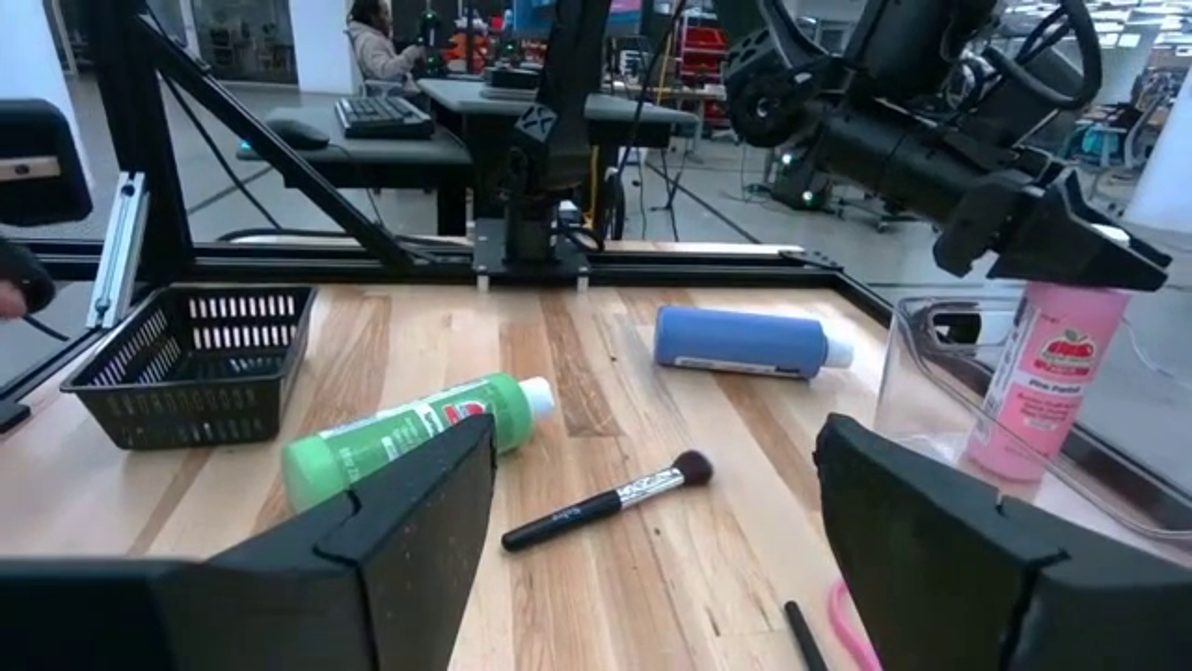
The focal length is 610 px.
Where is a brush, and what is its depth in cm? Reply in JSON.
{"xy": [690, 474], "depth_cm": 37.1}
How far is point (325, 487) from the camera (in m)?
0.298
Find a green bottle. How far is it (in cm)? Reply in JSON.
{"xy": [345, 453], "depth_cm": 30.7}
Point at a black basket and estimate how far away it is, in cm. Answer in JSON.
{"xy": [183, 384], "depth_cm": 33.9}
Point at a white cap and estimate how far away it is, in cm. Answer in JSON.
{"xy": [535, 388], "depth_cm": 39.8}
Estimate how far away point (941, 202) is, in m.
0.366
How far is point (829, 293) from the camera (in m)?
0.718
